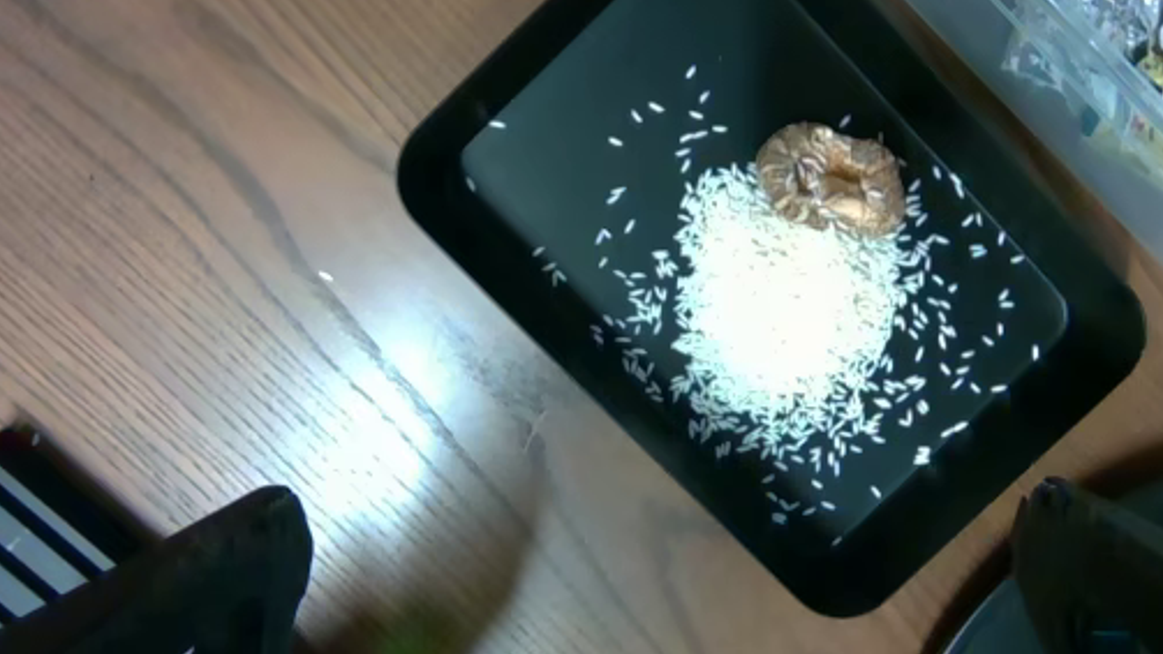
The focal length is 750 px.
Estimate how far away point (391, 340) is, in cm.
33.5
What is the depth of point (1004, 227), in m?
0.336
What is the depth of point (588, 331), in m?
0.333
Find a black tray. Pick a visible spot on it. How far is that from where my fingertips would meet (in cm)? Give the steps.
Where the fingertips would meet: pixel (657, 523), depth: about 9.5 cm
Black tray: pixel (717, 5), depth: about 32.1 cm
Forward = object depth - fingertip depth = 32.1 - 9.5 = 22.6 cm
Right of the fingertips: about 2.4 cm
Down from the fingertips: about -14.1 cm
Straight-line distance = sqrt(forward^2 + right^2 + down^2) = sqrt(22.6^2 + 2.4^2 + (-14.1)^2) = 26.7 cm
